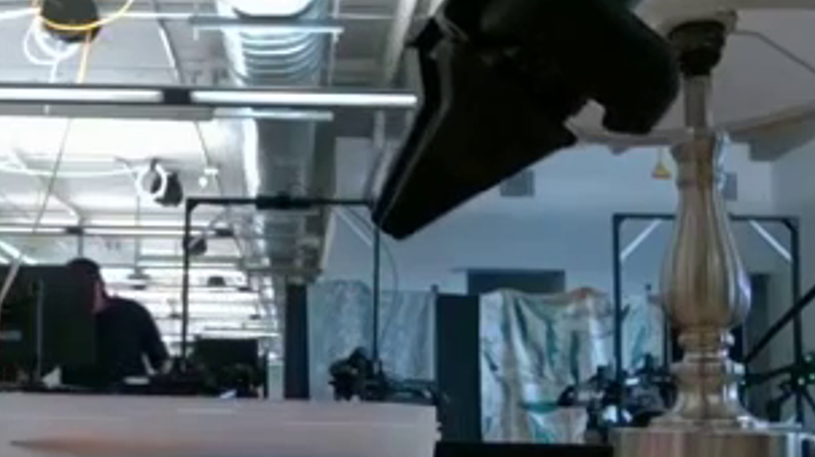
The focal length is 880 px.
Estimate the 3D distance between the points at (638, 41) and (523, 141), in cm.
7.1
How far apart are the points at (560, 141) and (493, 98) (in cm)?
3.1
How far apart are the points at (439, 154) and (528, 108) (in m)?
0.039
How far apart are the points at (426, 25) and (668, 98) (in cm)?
15.7
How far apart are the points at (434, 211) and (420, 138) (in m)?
0.043
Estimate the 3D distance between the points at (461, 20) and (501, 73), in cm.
10.4
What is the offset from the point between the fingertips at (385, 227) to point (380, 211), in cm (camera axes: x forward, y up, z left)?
0.9, 0.8, 0.1
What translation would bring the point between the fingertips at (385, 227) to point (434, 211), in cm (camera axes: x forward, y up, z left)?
-2.0, 0.4, -1.7
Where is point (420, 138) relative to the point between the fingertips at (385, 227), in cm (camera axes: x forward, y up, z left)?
0.5, 3.9, -1.6
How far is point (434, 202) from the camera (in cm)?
35.3
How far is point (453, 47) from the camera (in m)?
0.317
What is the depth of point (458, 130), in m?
0.341
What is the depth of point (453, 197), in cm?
35.1
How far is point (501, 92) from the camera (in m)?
0.316
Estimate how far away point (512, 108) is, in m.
0.329
